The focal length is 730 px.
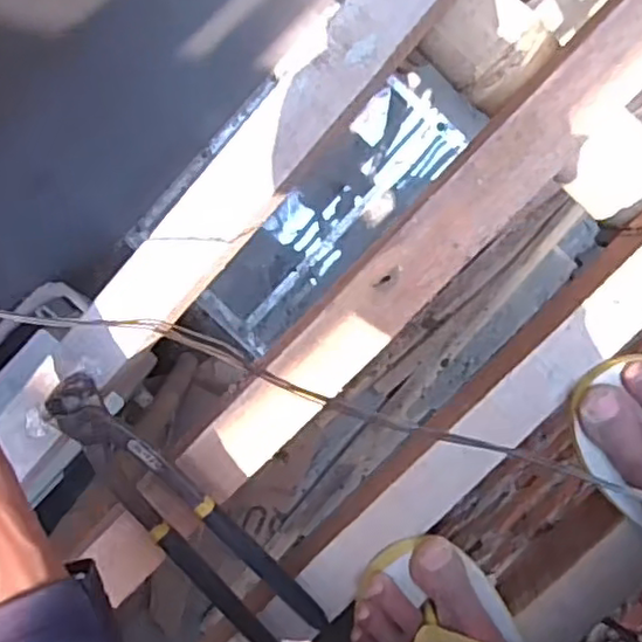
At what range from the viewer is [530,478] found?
461 mm

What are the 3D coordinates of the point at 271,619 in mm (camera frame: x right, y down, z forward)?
(-32, 190, 475)

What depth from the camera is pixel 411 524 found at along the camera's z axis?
0.47 metres

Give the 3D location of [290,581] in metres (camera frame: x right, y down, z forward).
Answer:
(-0.019, 0.163, 0.466)

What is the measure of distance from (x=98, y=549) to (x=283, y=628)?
0.13 meters

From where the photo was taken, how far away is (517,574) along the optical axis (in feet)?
1.57

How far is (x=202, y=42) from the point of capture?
1.52 metres

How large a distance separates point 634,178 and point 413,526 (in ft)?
0.88

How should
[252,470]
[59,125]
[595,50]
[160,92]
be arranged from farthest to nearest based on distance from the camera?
[160,92] → [59,125] → [252,470] → [595,50]

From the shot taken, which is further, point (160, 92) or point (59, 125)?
point (160, 92)

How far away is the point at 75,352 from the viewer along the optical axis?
423 mm

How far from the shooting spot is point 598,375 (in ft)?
1.44

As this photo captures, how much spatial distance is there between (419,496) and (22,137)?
3.510ft

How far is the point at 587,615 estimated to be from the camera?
0.47 m

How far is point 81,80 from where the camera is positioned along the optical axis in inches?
52.70

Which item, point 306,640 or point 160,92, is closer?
point 306,640

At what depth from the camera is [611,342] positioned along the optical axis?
44.0cm

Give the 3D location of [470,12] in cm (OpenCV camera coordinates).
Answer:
(9.5, -19.6, 46.1)

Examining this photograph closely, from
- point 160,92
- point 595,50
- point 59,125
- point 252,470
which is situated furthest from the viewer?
point 160,92

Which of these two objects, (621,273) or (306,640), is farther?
(306,640)

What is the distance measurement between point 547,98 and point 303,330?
0.636 ft

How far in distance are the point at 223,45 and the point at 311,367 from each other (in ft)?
4.28

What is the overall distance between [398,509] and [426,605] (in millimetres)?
58
